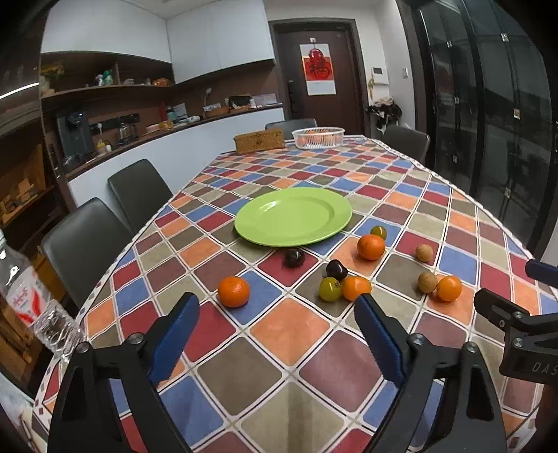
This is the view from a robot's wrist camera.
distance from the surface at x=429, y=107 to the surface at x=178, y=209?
~213 centimeters

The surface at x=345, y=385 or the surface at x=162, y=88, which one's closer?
the surface at x=345, y=385

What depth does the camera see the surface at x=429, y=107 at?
~130 centimeters

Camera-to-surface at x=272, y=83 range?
~184 centimeters

